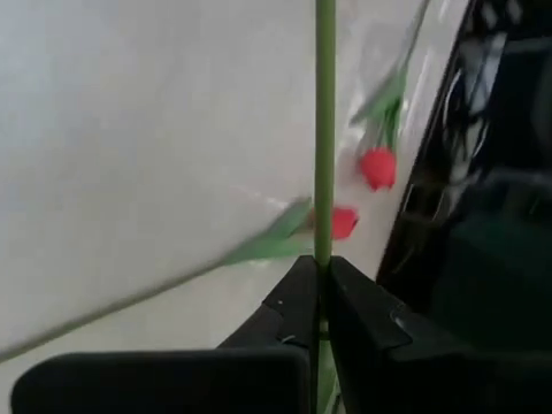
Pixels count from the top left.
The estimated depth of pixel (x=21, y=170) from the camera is 23 centimeters.
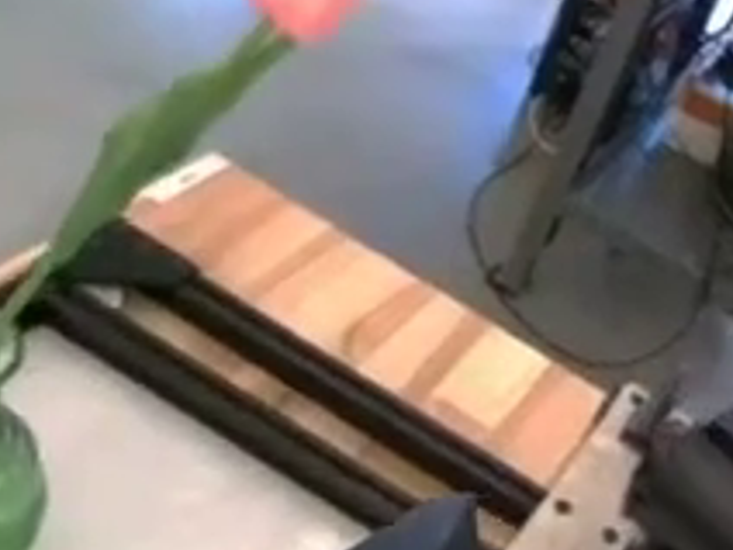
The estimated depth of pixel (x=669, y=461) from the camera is 52 centimeters.
